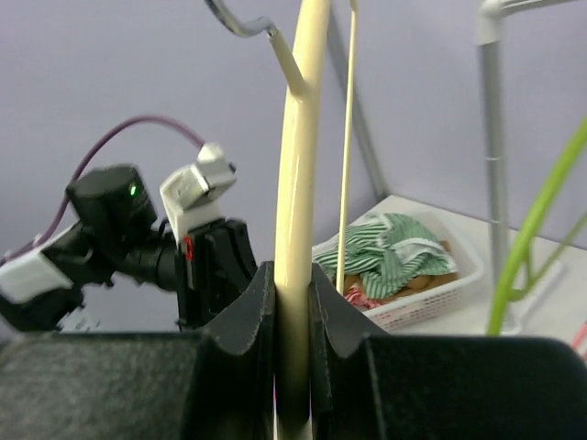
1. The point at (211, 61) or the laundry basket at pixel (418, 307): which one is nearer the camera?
The laundry basket at pixel (418, 307)
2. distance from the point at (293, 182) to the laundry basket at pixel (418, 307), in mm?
607 millimetres
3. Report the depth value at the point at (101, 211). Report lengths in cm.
31.8 centimetres
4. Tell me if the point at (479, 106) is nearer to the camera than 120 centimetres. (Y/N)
Y
